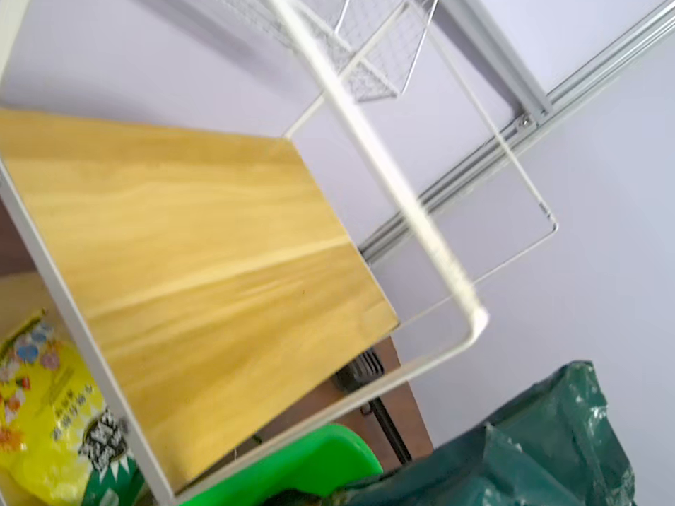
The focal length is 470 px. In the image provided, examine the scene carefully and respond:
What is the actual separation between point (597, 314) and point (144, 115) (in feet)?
2.27

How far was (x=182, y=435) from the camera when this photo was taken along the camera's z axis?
208 mm

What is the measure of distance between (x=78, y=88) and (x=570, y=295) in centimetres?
73.4

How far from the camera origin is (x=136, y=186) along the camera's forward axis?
0.890 feet

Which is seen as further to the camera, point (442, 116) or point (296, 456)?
point (442, 116)

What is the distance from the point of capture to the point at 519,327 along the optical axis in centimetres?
80.3

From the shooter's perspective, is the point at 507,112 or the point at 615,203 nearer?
the point at 615,203

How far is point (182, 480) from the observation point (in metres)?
0.20

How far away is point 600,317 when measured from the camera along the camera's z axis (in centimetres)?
74.2

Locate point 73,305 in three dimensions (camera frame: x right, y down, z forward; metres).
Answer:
(-0.119, 0.022, 0.201)

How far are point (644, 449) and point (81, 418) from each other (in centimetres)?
71.0

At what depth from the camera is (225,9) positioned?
55.4cm

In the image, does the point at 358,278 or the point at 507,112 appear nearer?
the point at 358,278

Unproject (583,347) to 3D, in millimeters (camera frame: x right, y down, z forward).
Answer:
(361, 136, 744)

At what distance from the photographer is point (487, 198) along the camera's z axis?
88.0cm

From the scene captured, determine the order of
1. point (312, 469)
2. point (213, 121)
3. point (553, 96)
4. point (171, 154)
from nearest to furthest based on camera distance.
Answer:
point (171, 154) → point (312, 469) → point (213, 121) → point (553, 96)

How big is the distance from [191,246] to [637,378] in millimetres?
675

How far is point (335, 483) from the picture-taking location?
471 mm

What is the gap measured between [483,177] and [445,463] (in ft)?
2.37

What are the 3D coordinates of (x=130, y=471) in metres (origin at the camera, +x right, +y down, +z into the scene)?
(-0.156, 0.154, 0.330)

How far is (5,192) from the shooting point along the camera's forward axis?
0.21 metres

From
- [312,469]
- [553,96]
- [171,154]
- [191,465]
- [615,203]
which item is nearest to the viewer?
[191,465]

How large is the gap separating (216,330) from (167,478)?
3.36 inches
